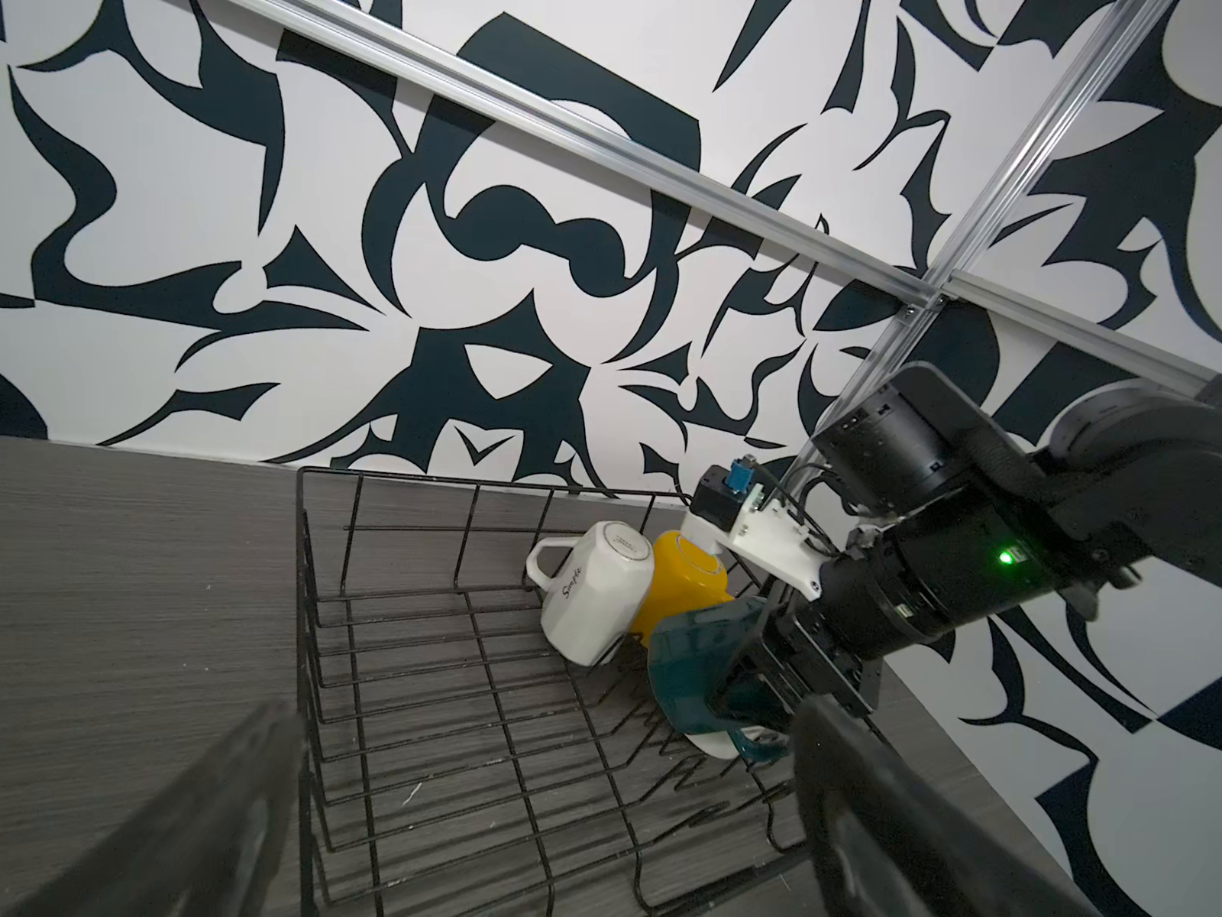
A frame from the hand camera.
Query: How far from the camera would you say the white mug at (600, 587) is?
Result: Roughly 45.2 centimeters
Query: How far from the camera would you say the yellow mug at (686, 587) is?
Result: Roughly 49.1 centimeters
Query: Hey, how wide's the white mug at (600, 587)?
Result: Roughly 11.0 centimeters
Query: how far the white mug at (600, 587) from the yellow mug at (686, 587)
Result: Roughly 9.6 centimeters
